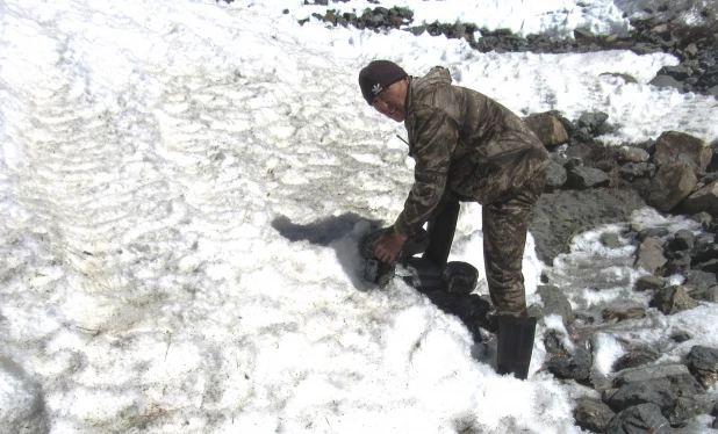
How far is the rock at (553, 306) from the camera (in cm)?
525.4
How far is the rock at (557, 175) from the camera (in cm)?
702.3
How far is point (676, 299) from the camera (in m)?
5.14
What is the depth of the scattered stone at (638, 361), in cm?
467.6
